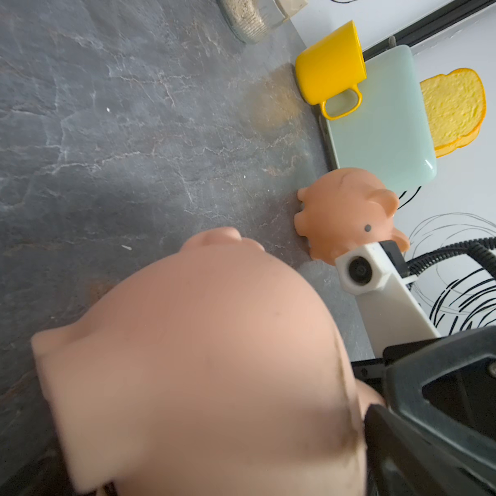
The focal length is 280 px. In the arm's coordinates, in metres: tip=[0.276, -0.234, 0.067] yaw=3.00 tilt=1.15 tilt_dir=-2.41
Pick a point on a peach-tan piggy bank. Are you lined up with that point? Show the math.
Peach-tan piggy bank: at (350, 207)
Spot straight below the gripper: (233, 407)
Gap right in the image ≈ 0.208 m
Gap up in the image ≈ 0.151 m
Image right, in the arm's axes = (cos(yaw), sin(yaw)) = (cos(3.00), sin(3.00)) = (-0.990, 0.141)
Image up, in the arm's axes = (-sin(yaw), cos(yaw)) = (-0.141, -0.990)
Move = gap right × image right + gap up × image up = 0.208 × (-0.990, 0.141) + 0.151 × (-0.141, -0.990) = (-0.227, -0.120) m
Goal = tip + move = (0.276, -0.234) + (-0.227, -0.120) = (0.049, -0.354) m
Distance to move = √((-0.227)² + (-0.120)²) = 0.257 m
Lined up (within 0.02 m)? 0.257 ≥ 0.02, so no
